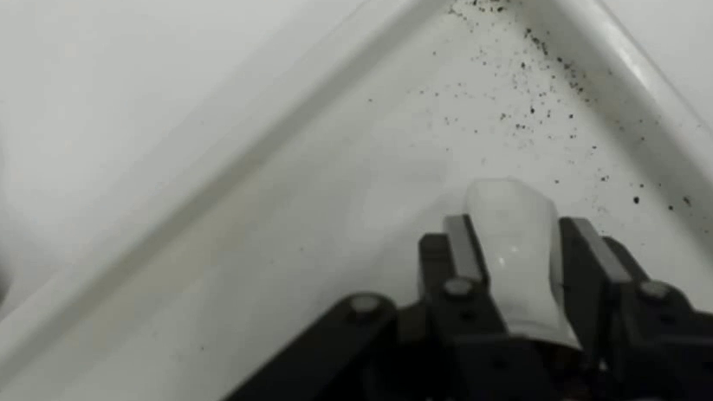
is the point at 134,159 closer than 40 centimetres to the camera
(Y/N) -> Y.
